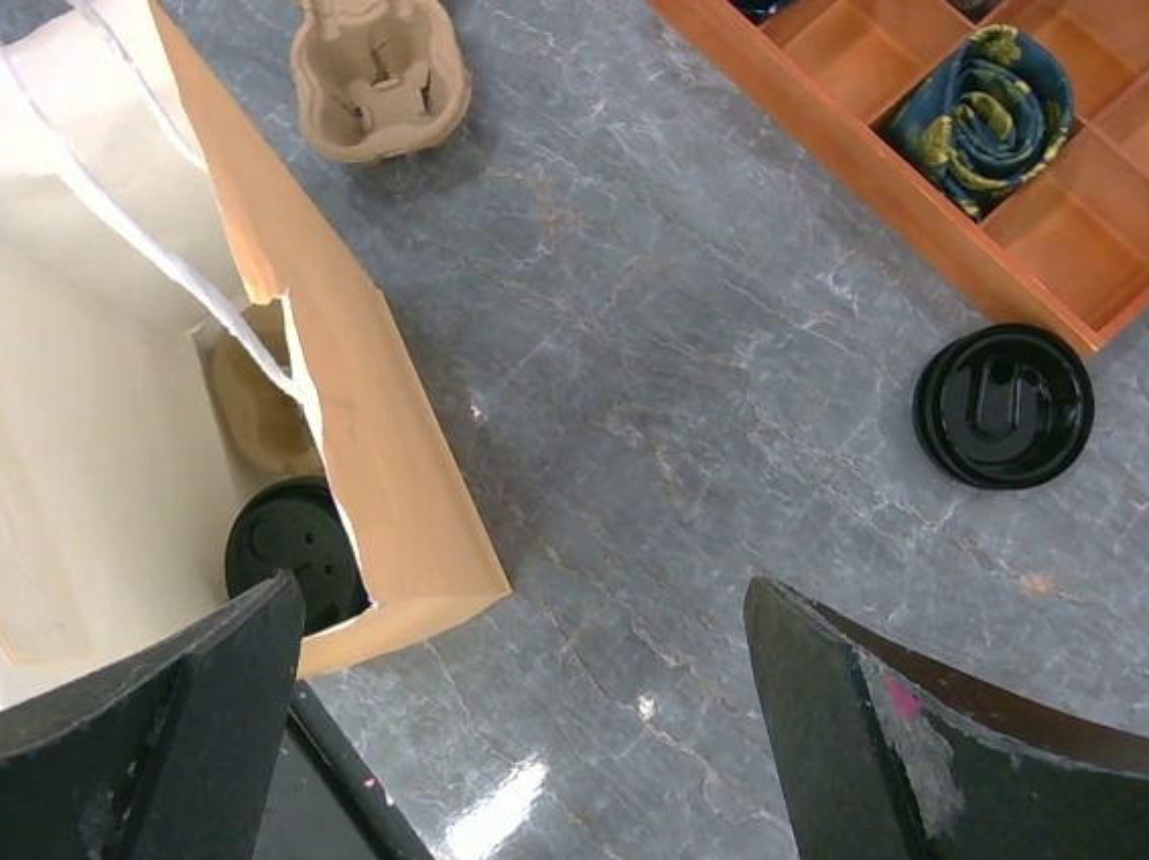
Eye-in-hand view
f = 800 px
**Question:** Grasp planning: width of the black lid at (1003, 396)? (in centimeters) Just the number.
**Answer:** 9.3

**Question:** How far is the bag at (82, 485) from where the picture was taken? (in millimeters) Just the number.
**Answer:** 308

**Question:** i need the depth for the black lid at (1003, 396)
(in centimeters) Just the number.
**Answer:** 44.0

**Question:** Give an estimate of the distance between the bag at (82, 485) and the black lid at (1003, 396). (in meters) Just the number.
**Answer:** 0.461

